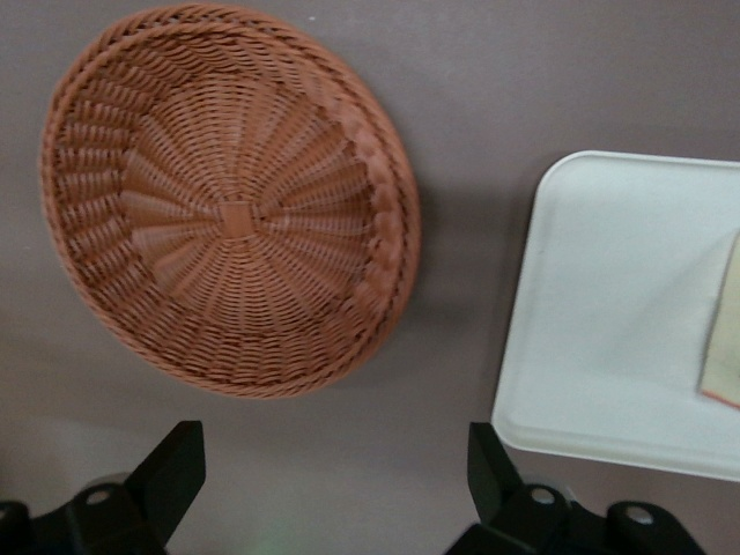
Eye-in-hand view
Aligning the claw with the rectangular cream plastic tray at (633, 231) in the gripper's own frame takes 21.0 cm right and 6.2 cm up.
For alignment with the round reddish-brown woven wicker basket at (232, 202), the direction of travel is left.
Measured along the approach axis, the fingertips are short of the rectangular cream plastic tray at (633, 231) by 18.5 cm.
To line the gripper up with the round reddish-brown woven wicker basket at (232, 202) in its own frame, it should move 10.0 cm left and 8.3 cm up.
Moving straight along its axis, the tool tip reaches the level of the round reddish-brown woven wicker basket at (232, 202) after 21.7 cm.
